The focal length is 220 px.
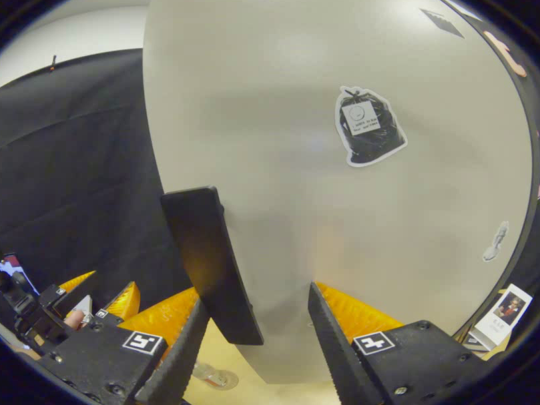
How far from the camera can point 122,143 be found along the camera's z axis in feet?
3.21

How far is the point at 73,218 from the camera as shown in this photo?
86.7 cm

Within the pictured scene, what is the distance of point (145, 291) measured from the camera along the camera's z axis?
900 mm

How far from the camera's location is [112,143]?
38.46 inches

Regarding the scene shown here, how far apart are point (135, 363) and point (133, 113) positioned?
1.32m

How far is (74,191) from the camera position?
34.08 inches

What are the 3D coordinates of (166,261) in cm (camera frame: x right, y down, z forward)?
(-46.9, 30.1, 88.9)

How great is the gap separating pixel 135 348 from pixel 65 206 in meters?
1.40

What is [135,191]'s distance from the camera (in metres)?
0.87

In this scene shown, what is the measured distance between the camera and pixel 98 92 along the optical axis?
926mm

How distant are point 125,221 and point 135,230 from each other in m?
0.08

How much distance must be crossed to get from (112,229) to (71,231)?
356 millimetres

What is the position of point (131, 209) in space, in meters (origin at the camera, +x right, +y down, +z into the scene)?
(-0.636, 0.022, 0.870)

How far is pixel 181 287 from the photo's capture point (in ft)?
2.93

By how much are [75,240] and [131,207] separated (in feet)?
1.69

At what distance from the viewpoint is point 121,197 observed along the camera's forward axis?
0.87 meters

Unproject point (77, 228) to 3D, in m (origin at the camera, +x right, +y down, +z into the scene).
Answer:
(-1.071, 0.137, 0.870)
